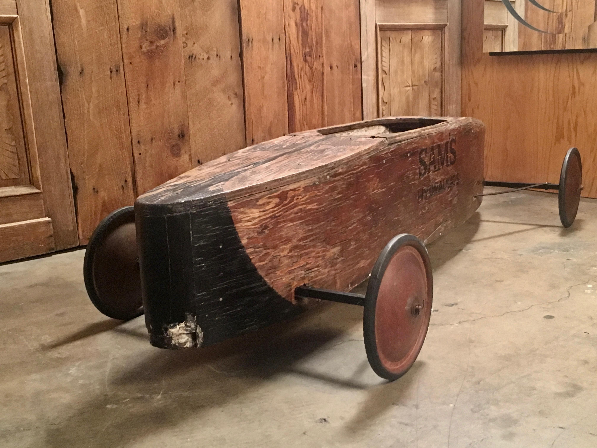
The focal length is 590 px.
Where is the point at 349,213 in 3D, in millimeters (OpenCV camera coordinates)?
(170, -35, 1971)

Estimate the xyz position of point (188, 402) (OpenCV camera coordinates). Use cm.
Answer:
(-30, 49, 163)

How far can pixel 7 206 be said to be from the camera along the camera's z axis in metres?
2.97

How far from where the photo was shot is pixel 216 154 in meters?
3.58

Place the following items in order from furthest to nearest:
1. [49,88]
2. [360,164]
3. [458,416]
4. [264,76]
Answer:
[264,76] → [49,88] → [360,164] → [458,416]

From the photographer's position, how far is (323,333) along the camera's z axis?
204 centimetres

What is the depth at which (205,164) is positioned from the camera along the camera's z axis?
2070 mm

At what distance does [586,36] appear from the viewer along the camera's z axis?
3.68 m

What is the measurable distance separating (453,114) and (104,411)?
3.61m

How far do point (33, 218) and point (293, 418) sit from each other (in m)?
2.11

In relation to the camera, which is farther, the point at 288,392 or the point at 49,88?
the point at 49,88

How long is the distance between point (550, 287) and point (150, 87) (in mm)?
2264

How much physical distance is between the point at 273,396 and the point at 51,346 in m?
0.88

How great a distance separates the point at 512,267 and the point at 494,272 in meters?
0.11

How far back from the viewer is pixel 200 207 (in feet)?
5.07

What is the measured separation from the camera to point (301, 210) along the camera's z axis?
1778mm

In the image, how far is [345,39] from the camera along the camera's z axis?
4.00 meters

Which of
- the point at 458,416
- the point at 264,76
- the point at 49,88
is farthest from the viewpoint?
the point at 264,76

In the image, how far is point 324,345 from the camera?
1944 mm

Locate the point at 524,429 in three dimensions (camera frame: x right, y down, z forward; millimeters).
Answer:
(546, 497, 1435)

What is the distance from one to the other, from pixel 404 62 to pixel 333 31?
2.13ft

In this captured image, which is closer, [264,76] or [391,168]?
[391,168]

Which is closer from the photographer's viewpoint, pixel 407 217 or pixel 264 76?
pixel 407 217
